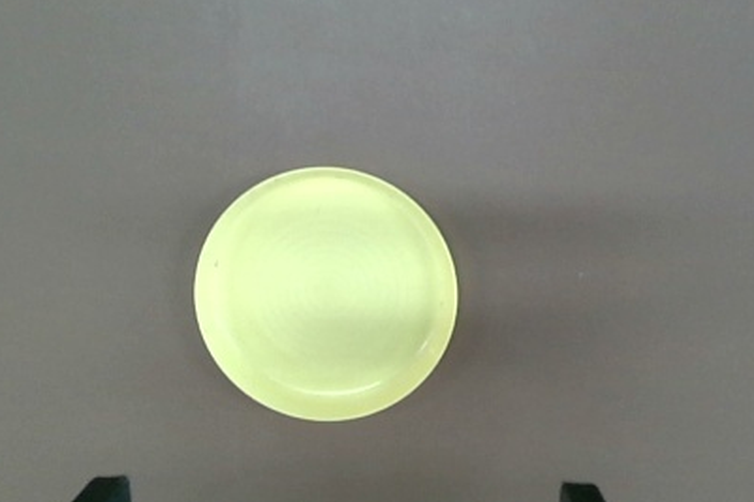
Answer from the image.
From the lens, the yellow plate is about 53 cm away.
The real-world width of the yellow plate is close to 19 cm.
